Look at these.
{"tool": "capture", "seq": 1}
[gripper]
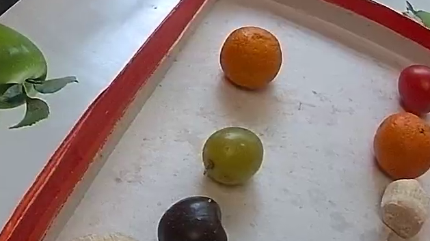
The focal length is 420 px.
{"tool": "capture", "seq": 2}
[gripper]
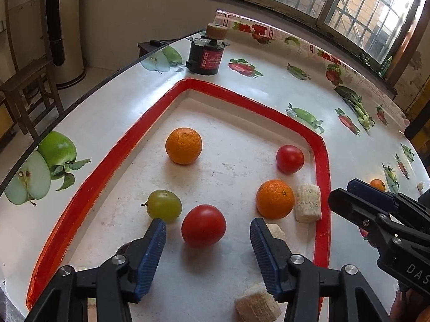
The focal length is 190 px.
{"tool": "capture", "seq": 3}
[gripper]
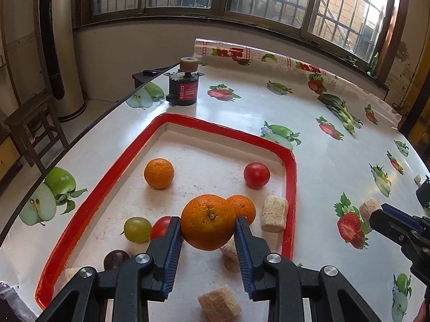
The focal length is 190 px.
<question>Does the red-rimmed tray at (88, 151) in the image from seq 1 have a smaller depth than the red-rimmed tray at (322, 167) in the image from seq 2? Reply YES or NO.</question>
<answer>YES</answer>
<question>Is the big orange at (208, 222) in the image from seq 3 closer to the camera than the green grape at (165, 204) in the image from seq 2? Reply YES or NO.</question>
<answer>YES</answer>
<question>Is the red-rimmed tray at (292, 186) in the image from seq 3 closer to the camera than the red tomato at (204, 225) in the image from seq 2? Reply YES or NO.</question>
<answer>NO</answer>
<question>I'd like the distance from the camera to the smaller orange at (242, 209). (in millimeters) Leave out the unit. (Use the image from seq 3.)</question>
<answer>184</answer>
